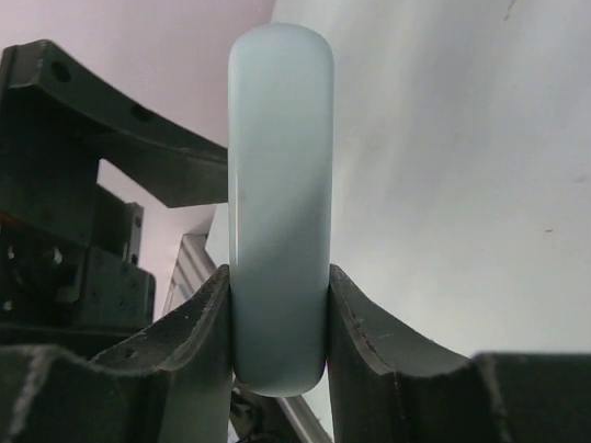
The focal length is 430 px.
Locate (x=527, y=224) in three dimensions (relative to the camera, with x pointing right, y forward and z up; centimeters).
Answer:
(11.4, 21.3, -0.1)

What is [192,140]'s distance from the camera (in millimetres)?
175

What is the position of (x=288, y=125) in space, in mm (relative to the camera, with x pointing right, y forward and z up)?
(-2, 117, 26)

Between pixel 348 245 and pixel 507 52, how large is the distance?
15.5 centimetres

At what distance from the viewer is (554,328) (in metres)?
0.200

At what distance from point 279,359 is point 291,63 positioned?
83mm

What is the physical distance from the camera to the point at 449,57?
25.3cm

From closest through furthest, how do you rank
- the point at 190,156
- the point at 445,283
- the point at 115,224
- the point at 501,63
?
the point at 190,156
the point at 115,224
the point at 501,63
the point at 445,283

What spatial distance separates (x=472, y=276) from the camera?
0.235 m

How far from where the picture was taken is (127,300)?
7.13 inches

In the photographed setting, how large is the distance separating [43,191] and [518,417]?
0.507 feet

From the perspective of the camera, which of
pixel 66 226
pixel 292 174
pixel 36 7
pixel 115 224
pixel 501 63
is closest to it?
pixel 292 174

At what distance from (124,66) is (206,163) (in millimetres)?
304

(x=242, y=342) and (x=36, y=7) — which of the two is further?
(x=36, y=7)

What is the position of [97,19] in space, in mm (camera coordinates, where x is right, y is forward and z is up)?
(-182, 387, 186)

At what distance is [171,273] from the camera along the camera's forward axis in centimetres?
58.1

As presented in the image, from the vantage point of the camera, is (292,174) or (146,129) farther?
(146,129)

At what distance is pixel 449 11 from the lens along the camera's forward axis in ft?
0.832

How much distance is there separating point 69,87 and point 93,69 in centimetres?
30.4

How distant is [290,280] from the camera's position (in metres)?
0.121

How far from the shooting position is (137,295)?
0.188m

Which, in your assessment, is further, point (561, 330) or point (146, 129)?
point (561, 330)
